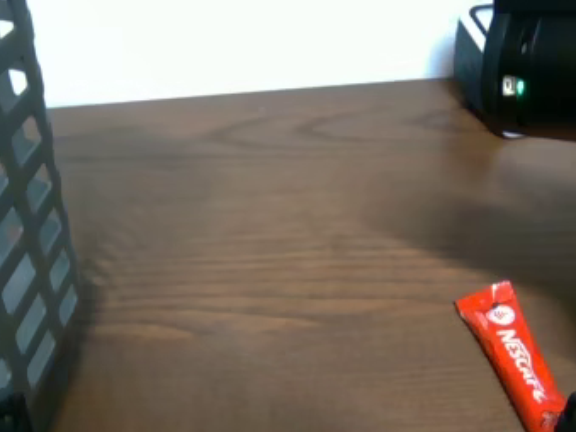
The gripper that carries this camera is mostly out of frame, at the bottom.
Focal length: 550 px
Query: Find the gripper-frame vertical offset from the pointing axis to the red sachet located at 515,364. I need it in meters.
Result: Down: 0.118 meters
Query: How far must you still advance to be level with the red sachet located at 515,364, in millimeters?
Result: 154 millimeters
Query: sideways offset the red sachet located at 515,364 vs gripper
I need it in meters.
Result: Right: 0.118 meters
